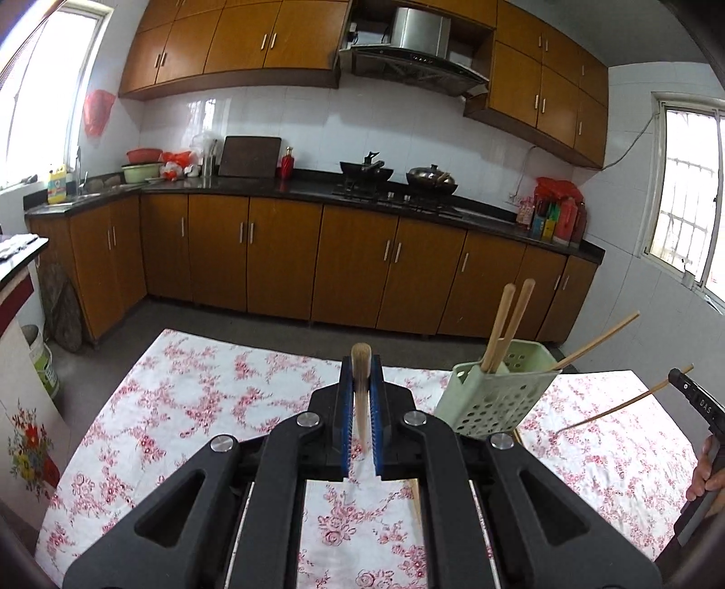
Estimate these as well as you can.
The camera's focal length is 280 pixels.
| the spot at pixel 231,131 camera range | 155.4 cm. |
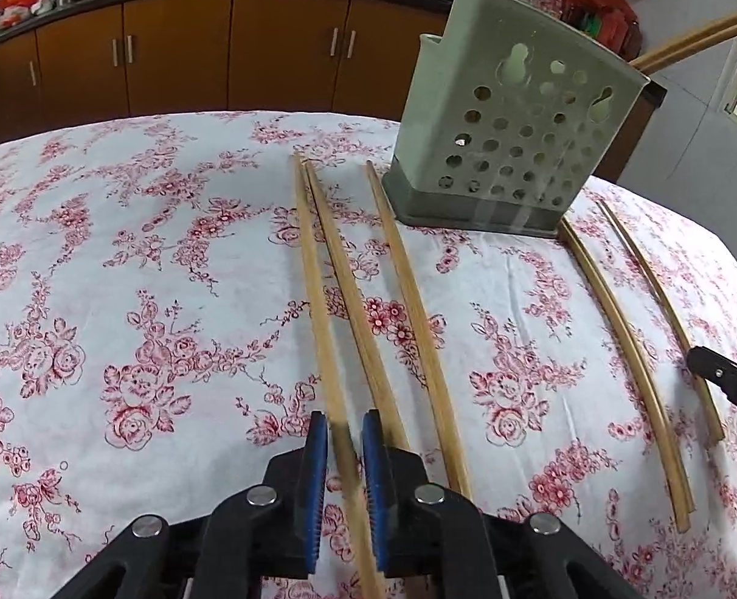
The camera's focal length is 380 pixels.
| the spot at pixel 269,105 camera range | 117.8 cm. |
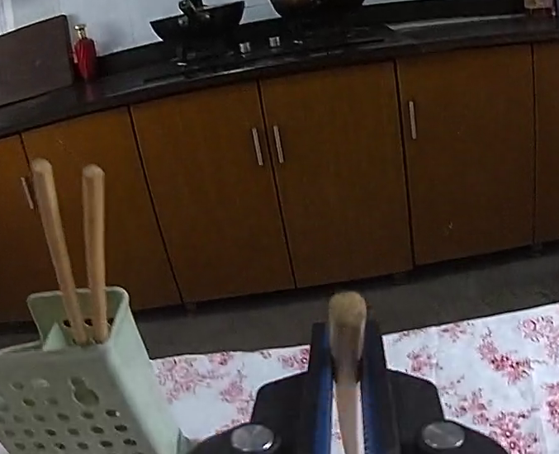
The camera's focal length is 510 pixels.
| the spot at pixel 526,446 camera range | 29.2 cm. |
